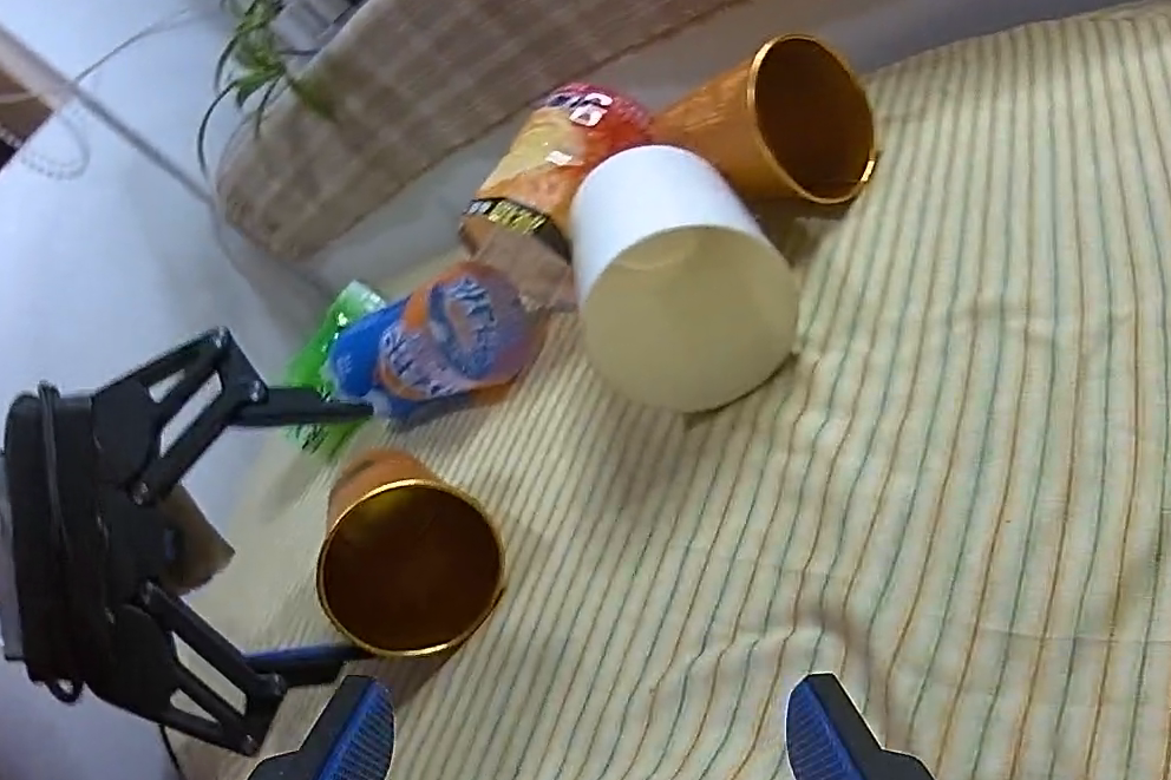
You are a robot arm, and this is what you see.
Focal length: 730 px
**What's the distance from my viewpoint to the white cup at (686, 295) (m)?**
Approximately 0.226 m.

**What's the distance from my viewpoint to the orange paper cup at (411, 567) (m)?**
Approximately 0.292 m.

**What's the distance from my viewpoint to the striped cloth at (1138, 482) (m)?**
Approximately 0.142 m.

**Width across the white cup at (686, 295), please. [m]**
Approximately 0.069 m.

